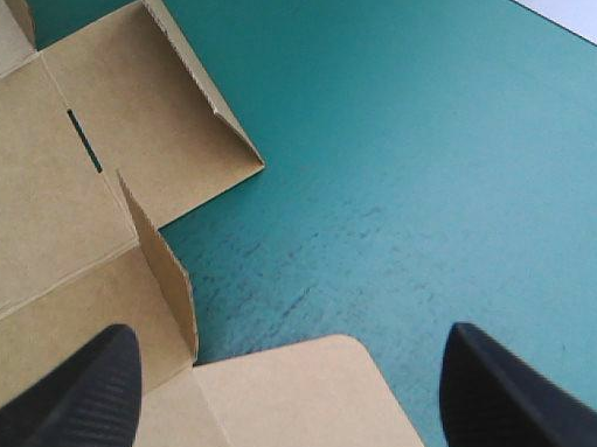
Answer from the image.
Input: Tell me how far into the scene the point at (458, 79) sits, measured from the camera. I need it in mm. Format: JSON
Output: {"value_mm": 447}
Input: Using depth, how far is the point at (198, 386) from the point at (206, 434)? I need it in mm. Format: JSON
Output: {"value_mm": 29}
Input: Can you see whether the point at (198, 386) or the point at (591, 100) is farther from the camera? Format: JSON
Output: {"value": "point at (591, 100)"}
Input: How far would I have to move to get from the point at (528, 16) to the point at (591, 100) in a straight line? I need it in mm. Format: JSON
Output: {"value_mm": 86}
